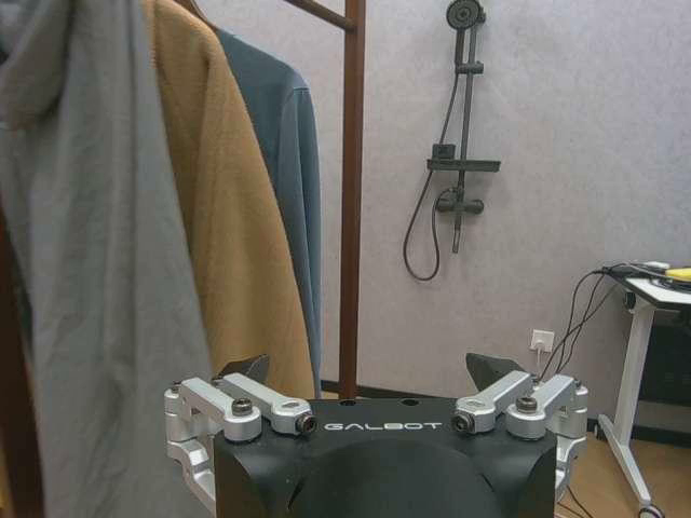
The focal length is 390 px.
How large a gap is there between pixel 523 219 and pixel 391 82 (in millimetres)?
745

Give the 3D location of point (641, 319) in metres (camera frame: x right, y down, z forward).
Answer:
(1.028, 0.218, 1.305)

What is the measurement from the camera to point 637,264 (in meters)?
1.324

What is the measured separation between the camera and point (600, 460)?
57.62 inches

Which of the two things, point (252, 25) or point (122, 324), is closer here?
point (122, 324)

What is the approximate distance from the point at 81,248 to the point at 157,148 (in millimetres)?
113

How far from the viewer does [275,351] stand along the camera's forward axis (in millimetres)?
311

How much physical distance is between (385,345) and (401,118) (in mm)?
972

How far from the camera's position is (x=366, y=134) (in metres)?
1.603

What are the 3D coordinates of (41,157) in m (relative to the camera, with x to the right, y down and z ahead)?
(-0.230, -0.077, 0.301)

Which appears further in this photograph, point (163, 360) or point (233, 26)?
point (233, 26)

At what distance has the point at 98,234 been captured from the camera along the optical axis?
0.288 m

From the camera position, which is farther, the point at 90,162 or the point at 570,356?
the point at 570,356

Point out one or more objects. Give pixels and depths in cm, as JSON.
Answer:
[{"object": "coat", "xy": [221, 227], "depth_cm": 29.2}, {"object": "shirt", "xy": [283, 183], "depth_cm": 36.7}]

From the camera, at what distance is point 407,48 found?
4.920 feet

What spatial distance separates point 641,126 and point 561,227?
41.5 centimetres

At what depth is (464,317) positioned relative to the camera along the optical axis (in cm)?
163.3

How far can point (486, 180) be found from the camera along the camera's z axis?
1513 millimetres
